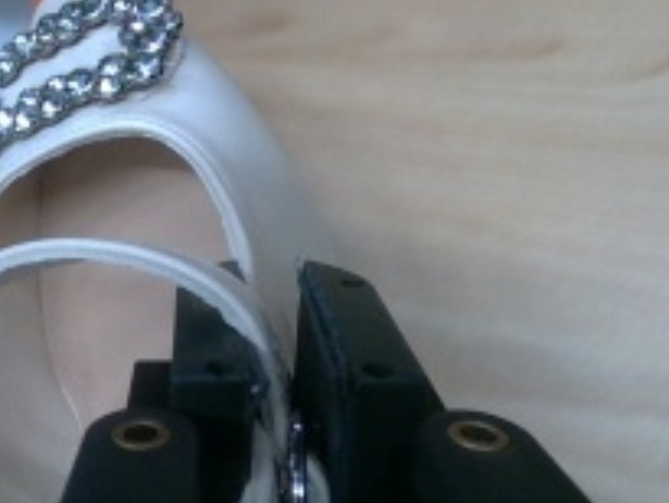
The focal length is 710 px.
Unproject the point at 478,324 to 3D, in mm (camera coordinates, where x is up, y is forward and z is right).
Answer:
(-19, 191, 35)

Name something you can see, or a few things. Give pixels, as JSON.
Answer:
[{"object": "rhinestone buckle", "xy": [70, 63]}]

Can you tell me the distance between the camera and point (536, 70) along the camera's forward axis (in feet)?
0.75

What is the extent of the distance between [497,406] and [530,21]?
0.12 m

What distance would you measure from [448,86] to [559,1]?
0.05m

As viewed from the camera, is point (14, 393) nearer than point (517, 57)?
Yes

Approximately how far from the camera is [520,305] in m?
0.19

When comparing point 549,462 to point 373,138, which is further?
point 373,138

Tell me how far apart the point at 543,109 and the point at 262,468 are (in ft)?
0.54

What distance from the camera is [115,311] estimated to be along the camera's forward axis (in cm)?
16.7

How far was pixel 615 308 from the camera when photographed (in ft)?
0.63

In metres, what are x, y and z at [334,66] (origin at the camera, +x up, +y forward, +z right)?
(0.058, 0.233, -0.001)

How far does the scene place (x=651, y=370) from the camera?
18.4 centimetres

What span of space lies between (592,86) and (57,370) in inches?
6.73

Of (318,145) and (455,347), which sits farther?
(318,145)

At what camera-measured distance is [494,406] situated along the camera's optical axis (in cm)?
18.1

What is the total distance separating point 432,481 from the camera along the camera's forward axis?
70 millimetres

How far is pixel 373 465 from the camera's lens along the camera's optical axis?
0.261ft
